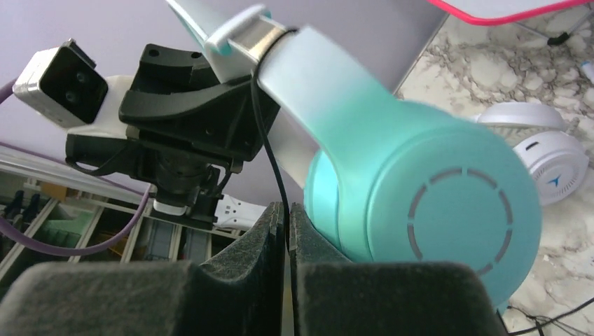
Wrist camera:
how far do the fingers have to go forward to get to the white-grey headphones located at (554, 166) 0.142 m
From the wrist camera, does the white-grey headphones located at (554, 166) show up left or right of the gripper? right
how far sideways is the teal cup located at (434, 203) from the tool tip right by 0.046 m
